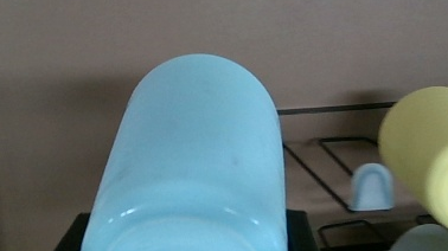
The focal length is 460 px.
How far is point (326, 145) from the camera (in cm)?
39.4
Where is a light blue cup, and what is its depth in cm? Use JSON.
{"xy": [185, 245], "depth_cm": 11.8}
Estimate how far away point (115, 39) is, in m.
0.371
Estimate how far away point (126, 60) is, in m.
0.374
